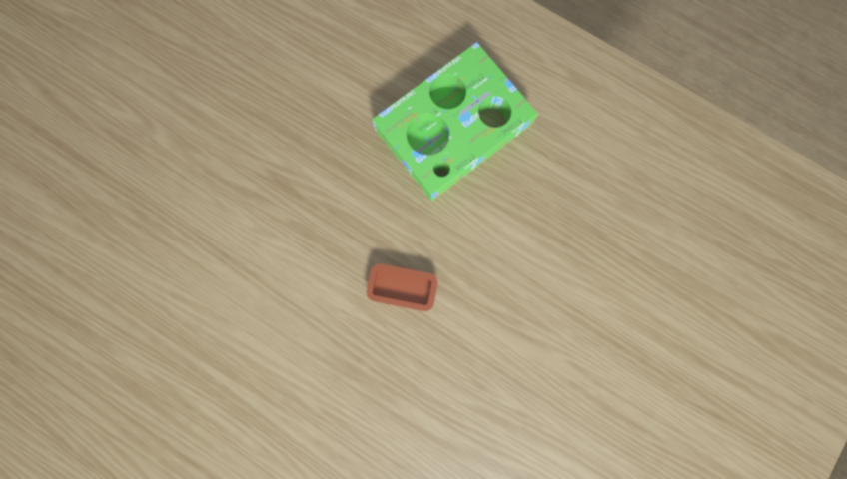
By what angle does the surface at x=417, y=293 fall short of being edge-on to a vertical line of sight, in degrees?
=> 90
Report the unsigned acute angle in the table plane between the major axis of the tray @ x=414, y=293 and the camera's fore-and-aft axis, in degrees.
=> 80
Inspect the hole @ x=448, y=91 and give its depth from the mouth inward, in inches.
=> 1.1
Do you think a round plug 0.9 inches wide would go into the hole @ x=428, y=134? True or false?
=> True
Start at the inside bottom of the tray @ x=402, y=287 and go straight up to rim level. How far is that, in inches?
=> 0.3
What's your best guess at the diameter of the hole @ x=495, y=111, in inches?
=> 1.5
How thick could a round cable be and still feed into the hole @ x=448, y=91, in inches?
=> 1.7
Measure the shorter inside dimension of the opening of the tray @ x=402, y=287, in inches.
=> 1.2
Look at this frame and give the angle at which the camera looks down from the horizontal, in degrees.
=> 83
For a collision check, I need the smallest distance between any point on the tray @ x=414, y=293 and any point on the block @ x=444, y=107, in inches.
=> 3.4
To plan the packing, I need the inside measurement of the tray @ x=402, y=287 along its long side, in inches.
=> 2.5
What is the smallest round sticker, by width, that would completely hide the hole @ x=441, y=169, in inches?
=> 0.8
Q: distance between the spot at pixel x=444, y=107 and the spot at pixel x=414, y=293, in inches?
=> 9.1
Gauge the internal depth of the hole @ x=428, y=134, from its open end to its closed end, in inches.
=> 0.8
